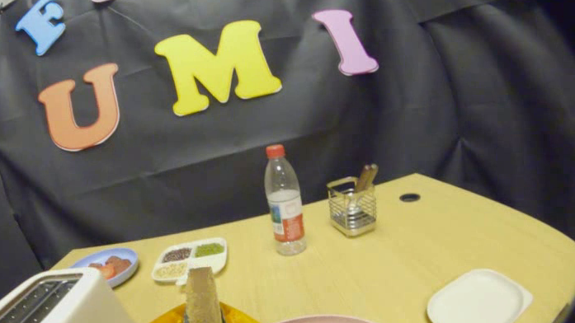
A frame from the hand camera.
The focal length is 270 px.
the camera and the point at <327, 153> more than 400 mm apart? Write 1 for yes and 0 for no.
1
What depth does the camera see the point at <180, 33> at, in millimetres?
approximately 747 mm
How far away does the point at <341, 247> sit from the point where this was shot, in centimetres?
approximately 48.5 cm
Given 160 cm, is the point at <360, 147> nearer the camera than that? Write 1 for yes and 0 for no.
1
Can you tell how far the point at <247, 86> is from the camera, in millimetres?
approximately 823 mm
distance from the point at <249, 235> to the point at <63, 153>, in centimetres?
approximately 68.8 cm
